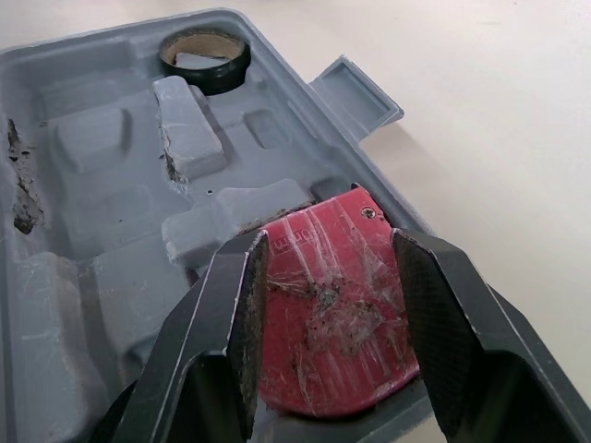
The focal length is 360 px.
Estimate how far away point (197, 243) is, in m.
0.109
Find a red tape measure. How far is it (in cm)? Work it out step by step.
Pixel: (323, 304)
Edges: (305, 209), (345, 415)
Span in pixels = √((345 - 305)² + (415 - 209)²) = 210 px
Physical span ≈ 5.4 cm
Distance from the camera = focal length · physical span / span in pixels = 360 · 5.4 / 210 = 9.3 cm
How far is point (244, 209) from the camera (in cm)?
11.5
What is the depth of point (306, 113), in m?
0.139
